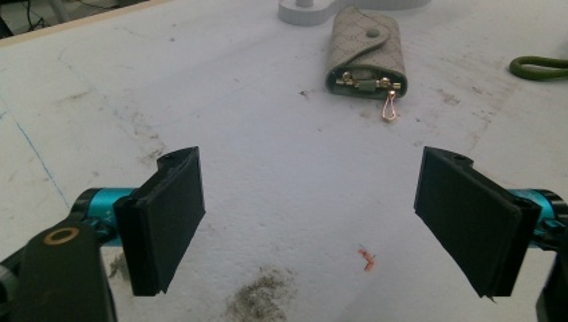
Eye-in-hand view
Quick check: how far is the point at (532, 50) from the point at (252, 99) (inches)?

11.5 in

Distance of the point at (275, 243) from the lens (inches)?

5.8 in

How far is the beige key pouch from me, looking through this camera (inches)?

8.8 in

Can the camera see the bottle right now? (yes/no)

no

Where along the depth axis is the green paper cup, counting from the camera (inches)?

I'd need a view that shows the green paper cup, and this one doesn't.

